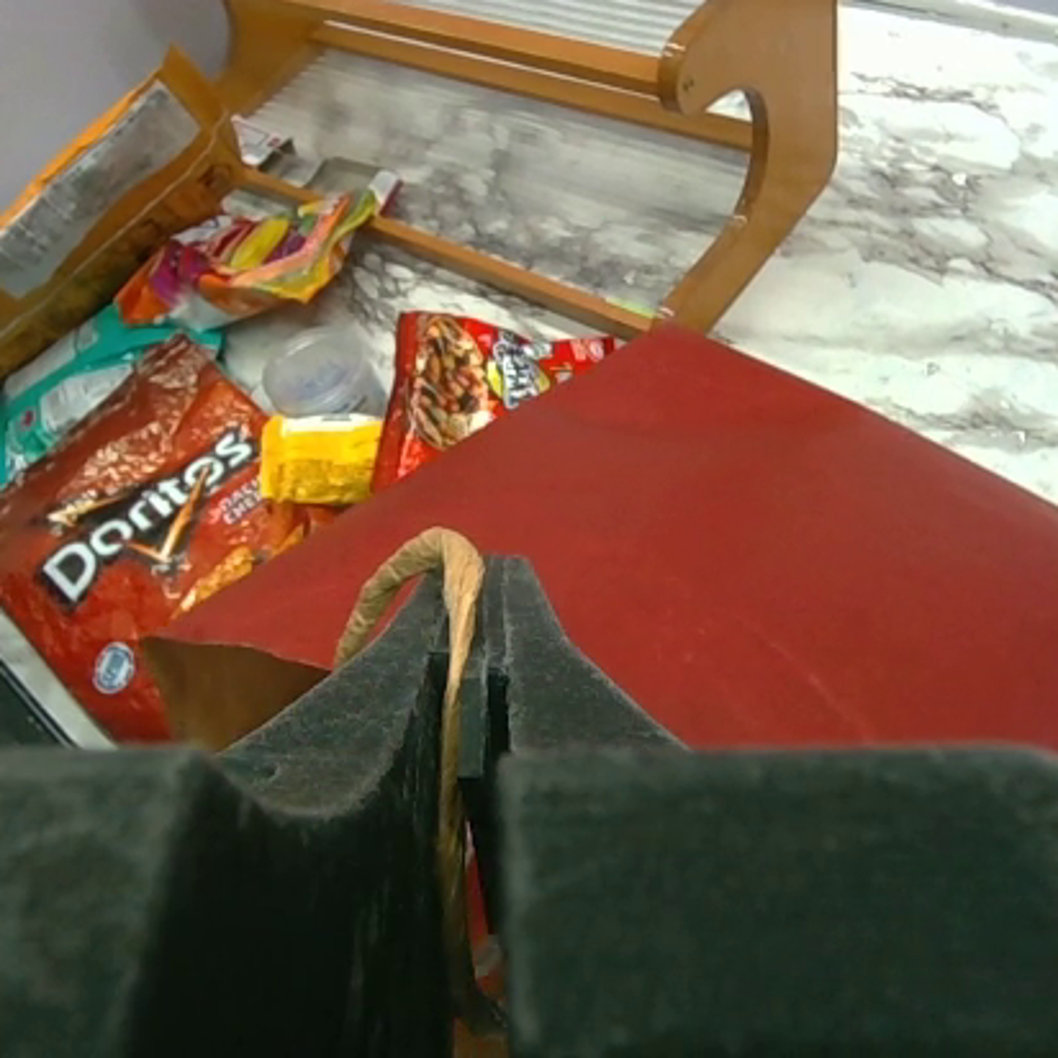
The estimated depth of the wooden rack from the camera is 47.3 cm.
The yellow packet seen at (317,455) is roughly 5.7 cm across.
